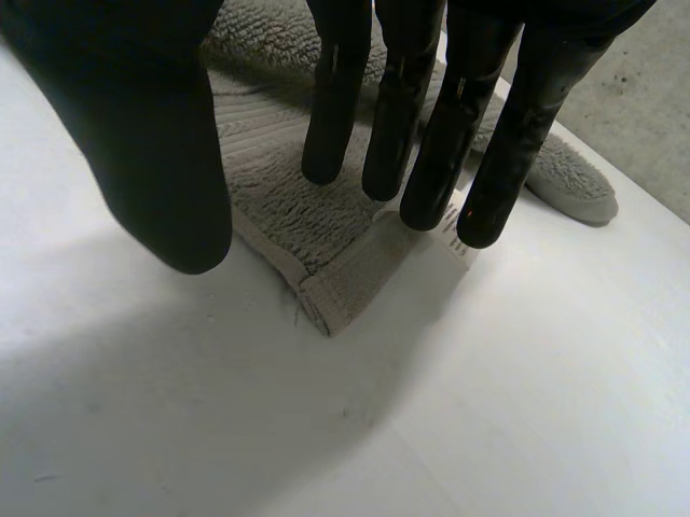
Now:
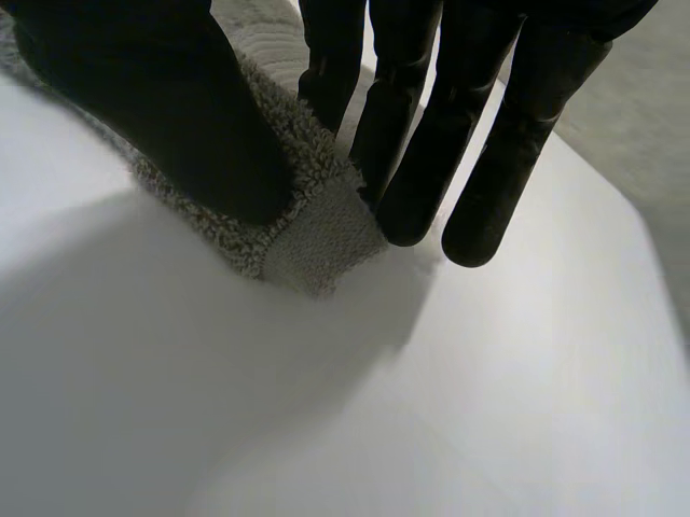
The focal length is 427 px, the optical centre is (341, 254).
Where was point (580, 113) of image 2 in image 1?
out of view
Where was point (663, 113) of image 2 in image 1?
out of view
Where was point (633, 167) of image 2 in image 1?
out of view
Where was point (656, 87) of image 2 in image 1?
out of view
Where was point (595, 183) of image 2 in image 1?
out of view
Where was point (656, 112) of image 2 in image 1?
out of view
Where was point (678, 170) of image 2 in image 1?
out of view
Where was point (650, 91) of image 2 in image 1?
out of view
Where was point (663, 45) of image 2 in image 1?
out of view
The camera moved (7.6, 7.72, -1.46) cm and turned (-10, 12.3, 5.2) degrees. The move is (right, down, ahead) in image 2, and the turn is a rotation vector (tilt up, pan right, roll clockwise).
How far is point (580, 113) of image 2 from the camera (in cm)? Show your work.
Same point in image 1: out of view, so can't triangulate
Estimated depth ~ 54.0 cm
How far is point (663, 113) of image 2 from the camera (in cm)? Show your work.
Same point in image 1: out of view, so can't triangulate
Estimated depth ~ 50.2 cm
